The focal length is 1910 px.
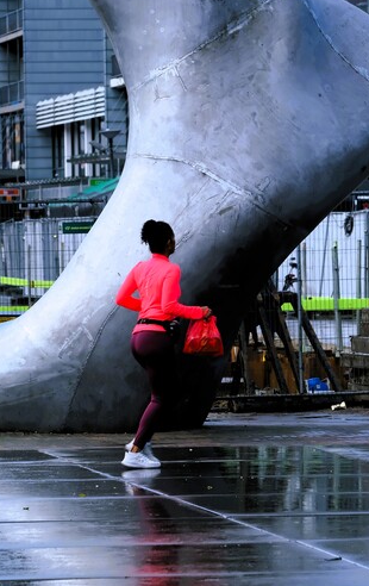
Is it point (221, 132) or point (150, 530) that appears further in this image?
point (221, 132)

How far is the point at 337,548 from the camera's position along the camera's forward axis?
9.58 m

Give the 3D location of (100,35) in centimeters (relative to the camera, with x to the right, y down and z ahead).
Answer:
(-352, -1080, 7973)

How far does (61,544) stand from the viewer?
9775mm

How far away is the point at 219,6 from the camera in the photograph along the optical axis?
16.1 metres

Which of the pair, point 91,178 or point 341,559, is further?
point 91,178

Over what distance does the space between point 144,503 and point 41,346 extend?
4960mm

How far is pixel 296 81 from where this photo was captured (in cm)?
1610

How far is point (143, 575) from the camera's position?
880 centimetres

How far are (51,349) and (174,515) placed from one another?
18.0ft

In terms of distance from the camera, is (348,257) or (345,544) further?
(348,257)

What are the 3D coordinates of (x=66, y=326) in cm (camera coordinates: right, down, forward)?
(-101, 29, 1628)

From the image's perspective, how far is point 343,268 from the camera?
3060cm

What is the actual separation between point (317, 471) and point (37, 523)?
3236 millimetres

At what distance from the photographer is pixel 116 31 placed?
16.5 metres

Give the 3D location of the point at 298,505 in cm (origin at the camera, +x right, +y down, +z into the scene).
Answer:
(68, 126, 1136)

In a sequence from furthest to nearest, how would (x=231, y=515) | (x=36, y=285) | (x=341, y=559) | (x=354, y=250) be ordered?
(x=354, y=250), (x=36, y=285), (x=231, y=515), (x=341, y=559)

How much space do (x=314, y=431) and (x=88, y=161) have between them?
44.1 m

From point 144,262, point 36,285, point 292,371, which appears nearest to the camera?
point 144,262

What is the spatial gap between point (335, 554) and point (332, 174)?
721cm

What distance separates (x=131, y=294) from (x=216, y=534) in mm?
4411

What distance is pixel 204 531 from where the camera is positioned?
1030cm

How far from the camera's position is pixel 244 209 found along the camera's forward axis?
15.9 meters
